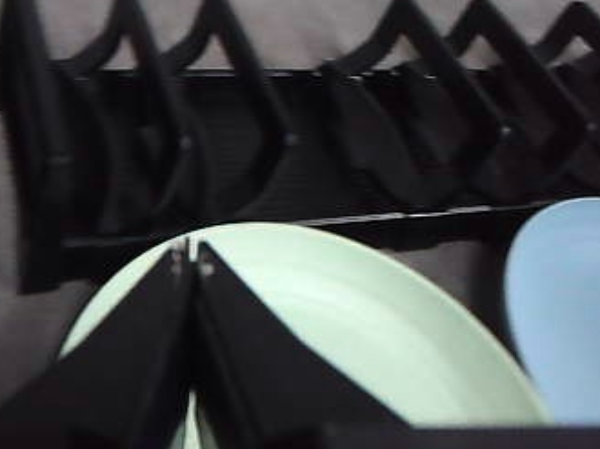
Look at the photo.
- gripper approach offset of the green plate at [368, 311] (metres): 0.191
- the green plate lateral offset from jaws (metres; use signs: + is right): 0.077
